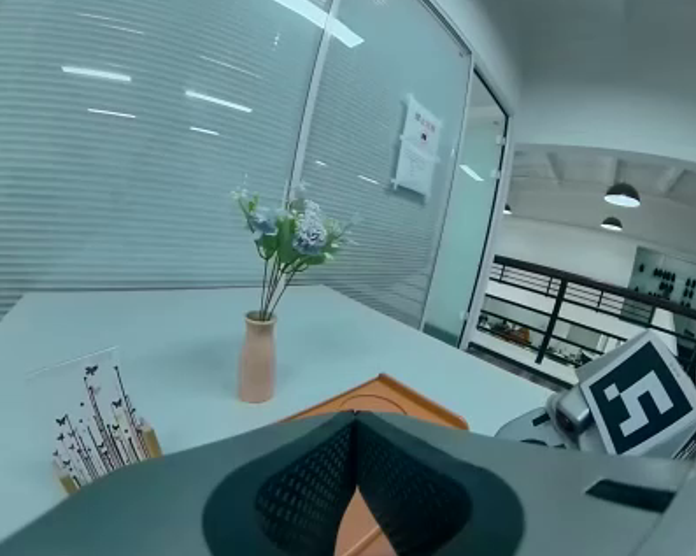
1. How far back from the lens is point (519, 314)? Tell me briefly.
Estimated at 265.0 centimeters.
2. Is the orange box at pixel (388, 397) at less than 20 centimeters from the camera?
No.
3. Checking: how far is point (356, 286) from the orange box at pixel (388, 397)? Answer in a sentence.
I get 99.4 centimeters.
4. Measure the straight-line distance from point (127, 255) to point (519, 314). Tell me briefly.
Just about 330.7 centimeters.
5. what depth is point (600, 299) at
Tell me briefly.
About 213.4 centimeters from the camera.
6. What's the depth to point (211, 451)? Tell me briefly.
5.3 centimeters.
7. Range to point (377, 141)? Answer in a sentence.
It's 115.1 centimeters away.
